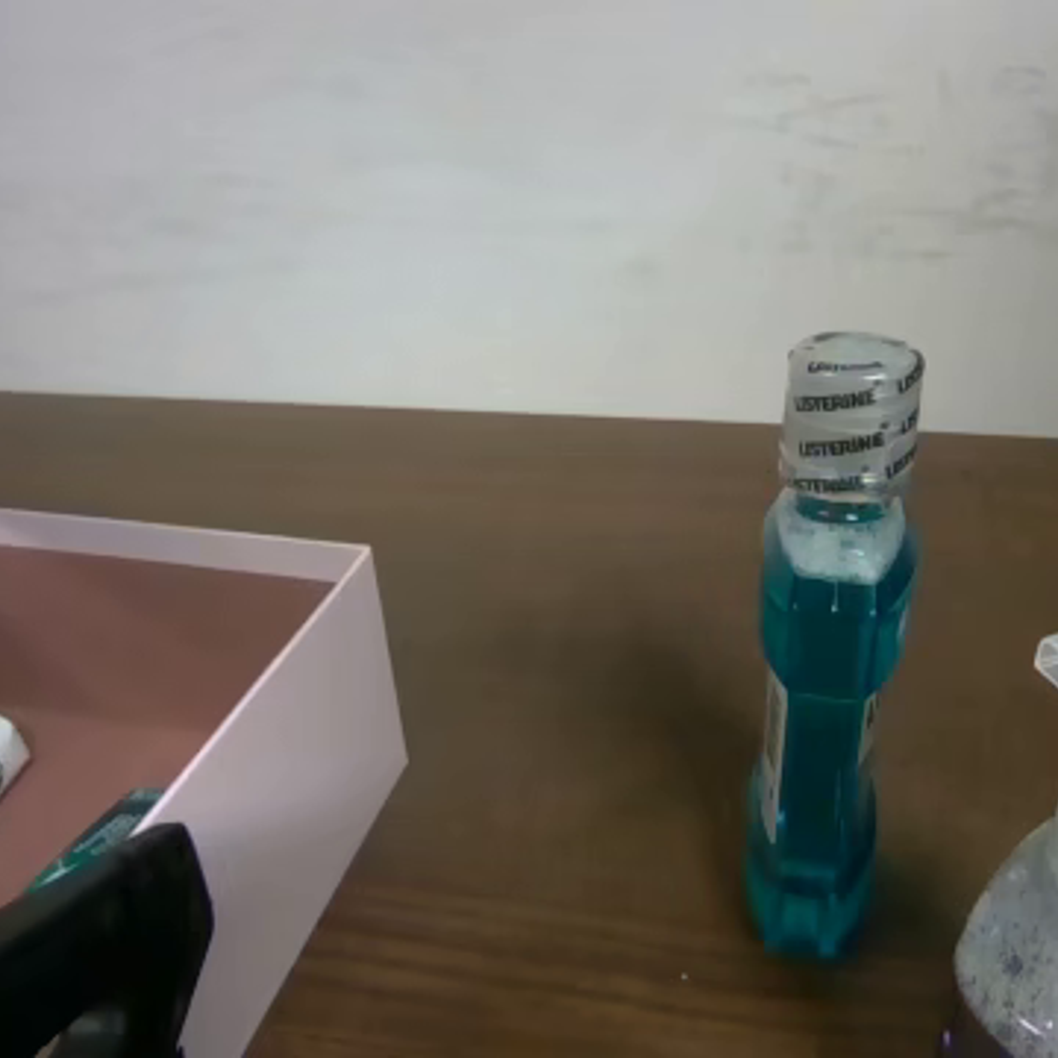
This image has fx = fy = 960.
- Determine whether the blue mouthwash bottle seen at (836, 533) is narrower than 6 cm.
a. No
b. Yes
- b.
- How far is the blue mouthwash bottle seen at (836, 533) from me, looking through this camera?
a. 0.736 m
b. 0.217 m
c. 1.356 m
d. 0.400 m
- b.
